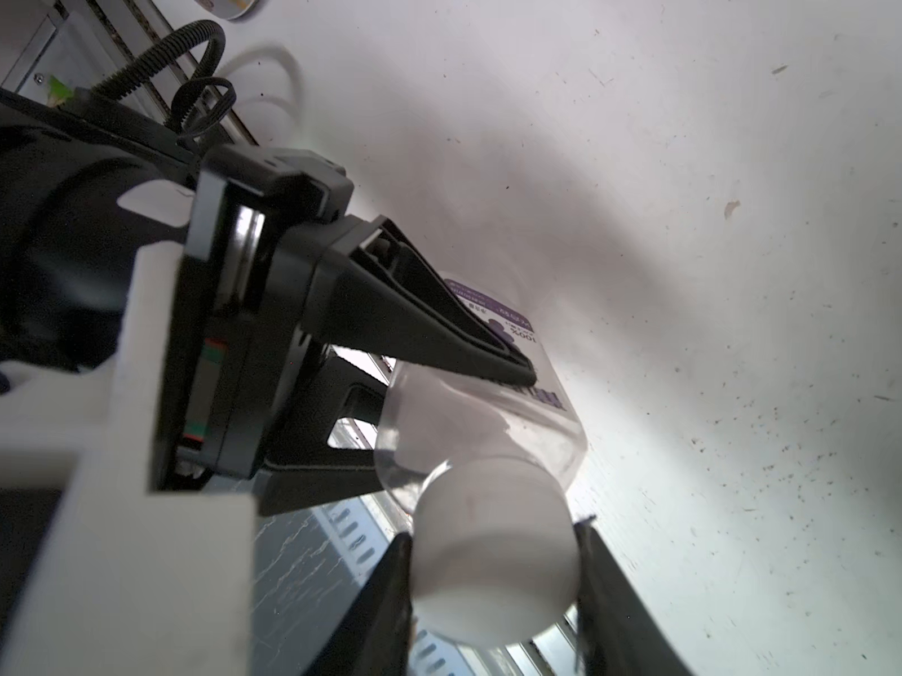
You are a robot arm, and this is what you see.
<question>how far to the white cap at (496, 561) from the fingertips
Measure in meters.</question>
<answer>0.02</answer>
